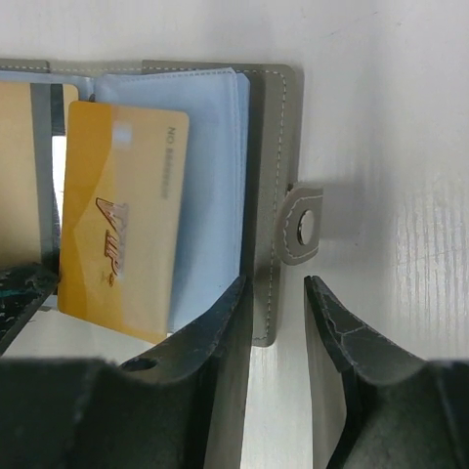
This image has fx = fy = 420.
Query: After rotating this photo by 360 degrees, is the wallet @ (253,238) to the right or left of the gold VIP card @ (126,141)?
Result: Right
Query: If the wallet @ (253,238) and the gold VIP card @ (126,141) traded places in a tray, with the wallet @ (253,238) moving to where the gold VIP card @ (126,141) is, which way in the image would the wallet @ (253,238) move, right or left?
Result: Left
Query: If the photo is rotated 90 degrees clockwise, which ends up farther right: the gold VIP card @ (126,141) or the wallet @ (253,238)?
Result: The gold VIP card
